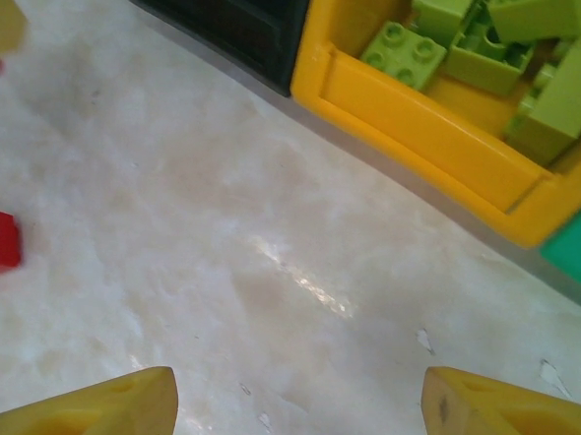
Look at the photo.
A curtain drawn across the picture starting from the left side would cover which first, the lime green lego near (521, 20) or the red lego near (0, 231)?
the red lego
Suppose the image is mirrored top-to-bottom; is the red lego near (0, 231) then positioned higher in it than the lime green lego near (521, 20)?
yes
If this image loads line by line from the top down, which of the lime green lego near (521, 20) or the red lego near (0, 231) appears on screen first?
the lime green lego
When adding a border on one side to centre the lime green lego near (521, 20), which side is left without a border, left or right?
left
